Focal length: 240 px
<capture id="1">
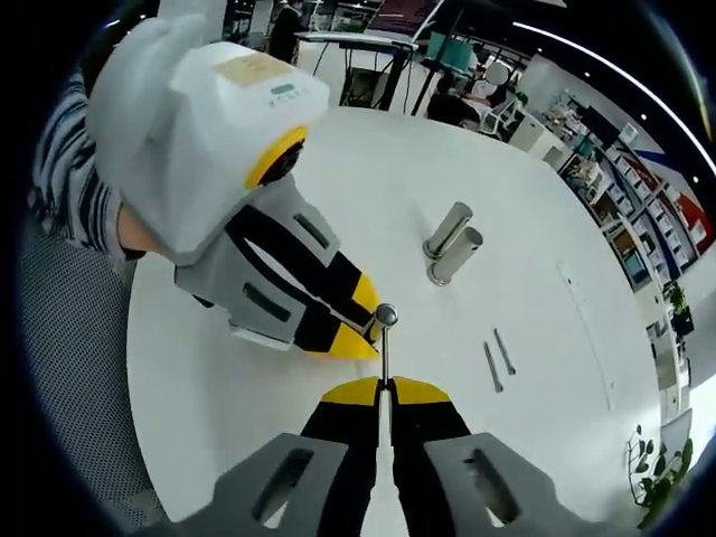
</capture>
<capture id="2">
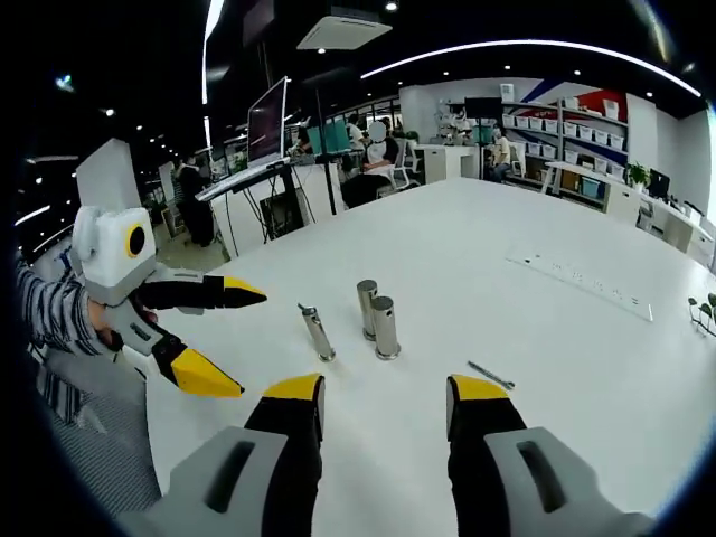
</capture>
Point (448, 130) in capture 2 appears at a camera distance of 153.0in.
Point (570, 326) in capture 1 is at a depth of 9.9in.
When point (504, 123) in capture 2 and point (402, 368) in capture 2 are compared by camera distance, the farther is point (504, 123) in capture 2.
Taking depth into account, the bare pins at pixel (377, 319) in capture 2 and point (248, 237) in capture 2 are 78.8in apart.
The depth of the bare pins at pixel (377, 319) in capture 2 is 7.7in.
